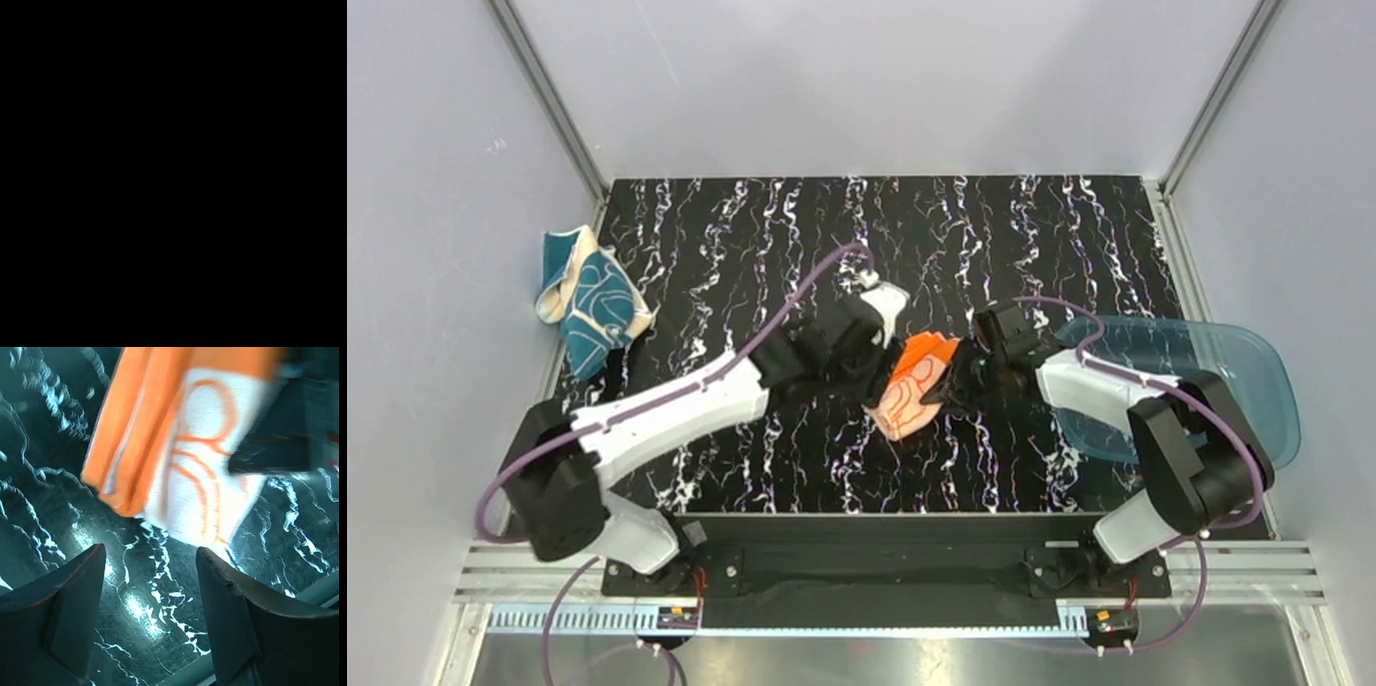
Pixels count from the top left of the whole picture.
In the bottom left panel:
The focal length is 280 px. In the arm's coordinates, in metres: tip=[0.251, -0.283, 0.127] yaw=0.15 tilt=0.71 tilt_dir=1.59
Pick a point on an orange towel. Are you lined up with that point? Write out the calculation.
Orange towel: pixel (174, 446)
Going straight down, the gripper lands at: (138, 517)
Offset right in the image ≈ 0.026 m
Offset up in the image ≈ 0.065 m
Image right, in the arm's axes = (cos(yaw), sin(yaw)) = (cos(0.15), sin(0.15)) = (0.989, 0.149)
Image up, in the arm's axes = (-sin(yaw), cos(yaw)) = (-0.149, 0.989)
Move = offset right * image right + offset up * image up = 0.026 * (0.989, 0.149) + 0.065 * (-0.149, 0.989) = (0.016, 0.068) m
New position = tip + move = (0.251, -0.283) + (0.016, 0.068) = (0.267, -0.215) m
Distance to move = sqrt(0.016^2 + 0.068^2) = 0.070 m
Lined up (within 0.02 m)? 0.070 >= 0.02, so no
